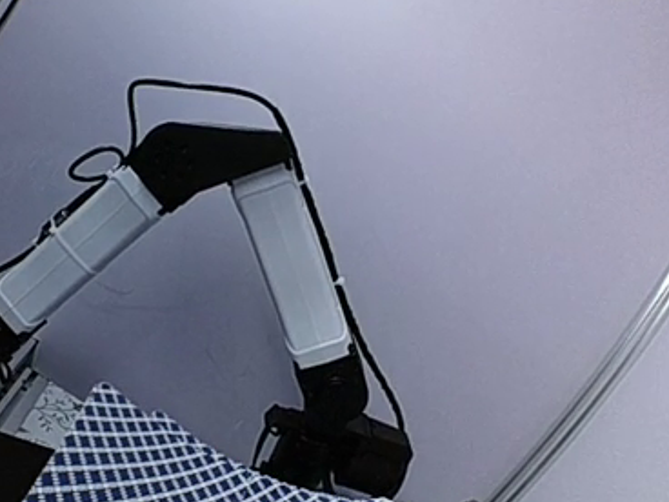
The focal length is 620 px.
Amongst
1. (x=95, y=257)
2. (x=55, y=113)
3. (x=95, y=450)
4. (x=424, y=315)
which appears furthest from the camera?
(x=424, y=315)

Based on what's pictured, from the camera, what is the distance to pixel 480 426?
0.90m

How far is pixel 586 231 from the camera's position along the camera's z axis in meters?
0.84

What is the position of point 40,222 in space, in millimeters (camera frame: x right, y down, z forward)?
(-382, -35, 745)

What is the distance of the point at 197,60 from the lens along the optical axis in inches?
28.39

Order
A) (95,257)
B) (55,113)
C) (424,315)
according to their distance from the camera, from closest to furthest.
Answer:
(95,257) → (55,113) → (424,315)

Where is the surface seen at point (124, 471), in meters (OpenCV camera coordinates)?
(-0.035, 0.038, 0.097)

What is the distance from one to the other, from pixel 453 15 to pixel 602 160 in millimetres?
294

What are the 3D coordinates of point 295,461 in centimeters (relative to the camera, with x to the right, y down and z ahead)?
(-3.4, 19.9, 56.5)

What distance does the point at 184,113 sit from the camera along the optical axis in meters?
0.73

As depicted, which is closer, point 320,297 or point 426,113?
point 320,297

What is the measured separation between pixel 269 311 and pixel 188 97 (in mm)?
298

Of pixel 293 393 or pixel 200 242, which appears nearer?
pixel 200 242

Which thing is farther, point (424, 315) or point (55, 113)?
point (424, 315)

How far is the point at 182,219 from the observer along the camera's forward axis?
0.77m

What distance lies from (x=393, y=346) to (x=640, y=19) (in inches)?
23.07

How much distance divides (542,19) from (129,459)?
0.81 metres

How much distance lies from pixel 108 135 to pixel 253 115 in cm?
18.5

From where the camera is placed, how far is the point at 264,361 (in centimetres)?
83.2

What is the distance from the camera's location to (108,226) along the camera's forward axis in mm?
513

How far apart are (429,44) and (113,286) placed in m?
0.52

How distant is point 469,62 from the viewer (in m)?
0.76

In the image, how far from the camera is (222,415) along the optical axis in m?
0.84
